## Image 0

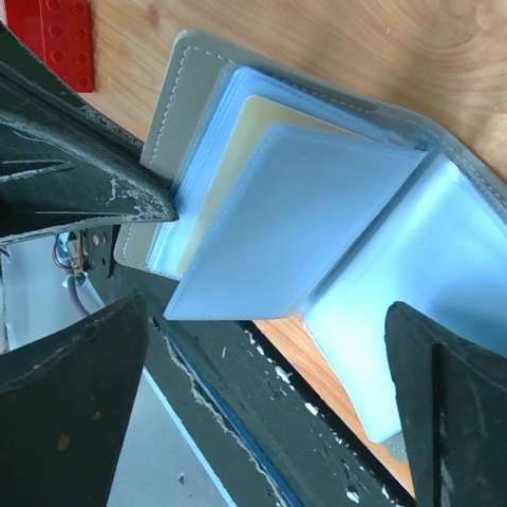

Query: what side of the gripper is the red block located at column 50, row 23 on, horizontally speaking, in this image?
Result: Left
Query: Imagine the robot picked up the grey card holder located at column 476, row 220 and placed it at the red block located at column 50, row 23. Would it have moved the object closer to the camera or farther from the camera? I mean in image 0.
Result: Farther
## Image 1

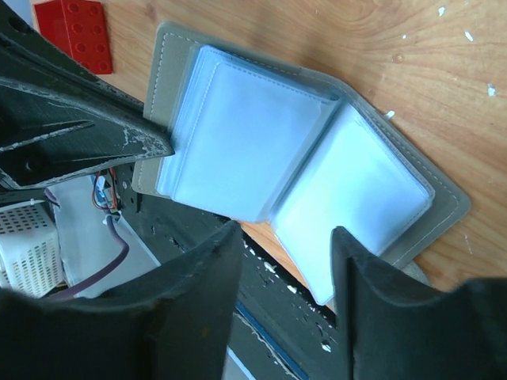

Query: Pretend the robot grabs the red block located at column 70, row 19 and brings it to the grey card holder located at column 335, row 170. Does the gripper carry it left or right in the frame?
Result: Right
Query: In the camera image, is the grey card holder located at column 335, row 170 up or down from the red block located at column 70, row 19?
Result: Down
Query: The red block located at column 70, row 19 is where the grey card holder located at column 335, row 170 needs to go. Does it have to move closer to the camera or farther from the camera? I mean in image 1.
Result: Farther
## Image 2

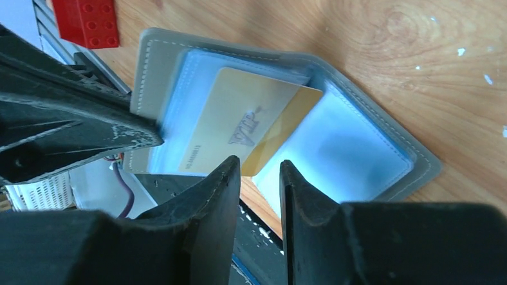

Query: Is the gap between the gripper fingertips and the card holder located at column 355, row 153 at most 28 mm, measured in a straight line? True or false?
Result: False
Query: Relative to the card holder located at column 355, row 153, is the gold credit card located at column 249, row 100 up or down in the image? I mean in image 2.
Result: Up
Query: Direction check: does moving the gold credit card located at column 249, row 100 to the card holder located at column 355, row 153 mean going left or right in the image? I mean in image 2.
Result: Right
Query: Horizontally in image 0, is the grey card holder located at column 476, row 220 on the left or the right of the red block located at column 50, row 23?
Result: Right
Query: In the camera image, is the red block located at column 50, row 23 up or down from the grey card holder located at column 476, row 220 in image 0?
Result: Up
